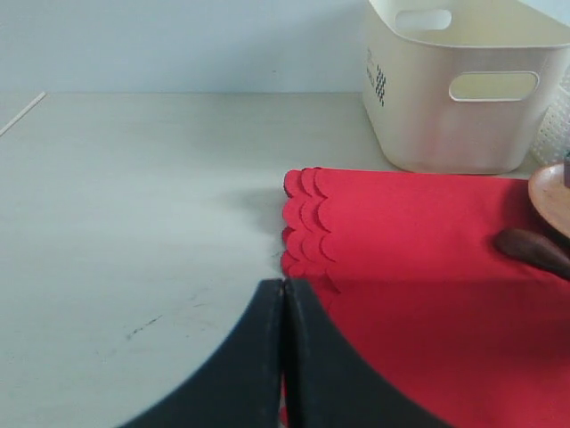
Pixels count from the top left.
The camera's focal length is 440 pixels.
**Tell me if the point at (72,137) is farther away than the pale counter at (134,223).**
yes

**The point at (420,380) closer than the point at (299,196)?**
yes

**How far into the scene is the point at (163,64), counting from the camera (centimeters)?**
The camera is separated from the point at (163,64) by 64.0 centimetres.

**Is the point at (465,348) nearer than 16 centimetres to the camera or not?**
no

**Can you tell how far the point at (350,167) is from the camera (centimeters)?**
The point at (350,167) is at a depth of 49.3 centimetres.

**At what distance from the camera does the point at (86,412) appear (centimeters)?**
The point at (86,412) sits 27.0 centimetres from the camera.

